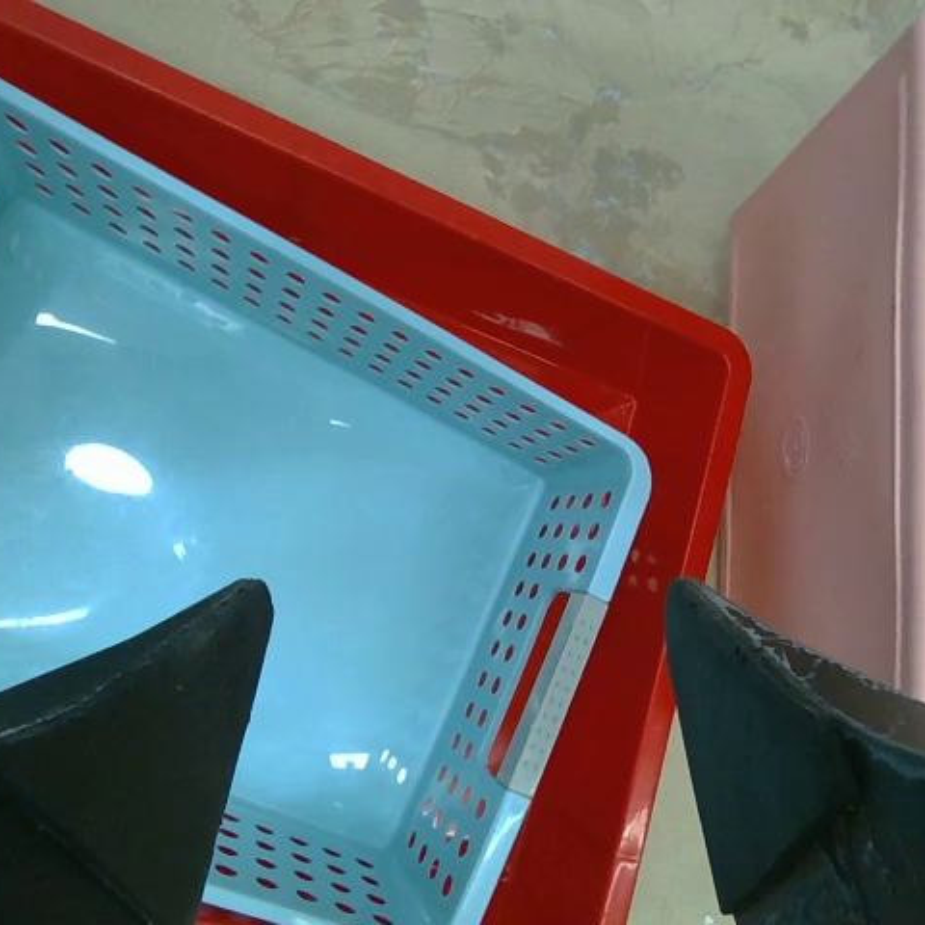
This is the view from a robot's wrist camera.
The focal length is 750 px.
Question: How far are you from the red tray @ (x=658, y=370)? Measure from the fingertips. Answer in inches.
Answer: 9.7 in

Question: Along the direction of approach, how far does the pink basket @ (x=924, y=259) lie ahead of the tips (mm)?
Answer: 143 mm

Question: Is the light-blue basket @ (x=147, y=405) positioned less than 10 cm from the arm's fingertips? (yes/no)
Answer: no

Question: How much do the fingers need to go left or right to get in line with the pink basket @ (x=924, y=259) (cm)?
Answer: right 15.2 cm

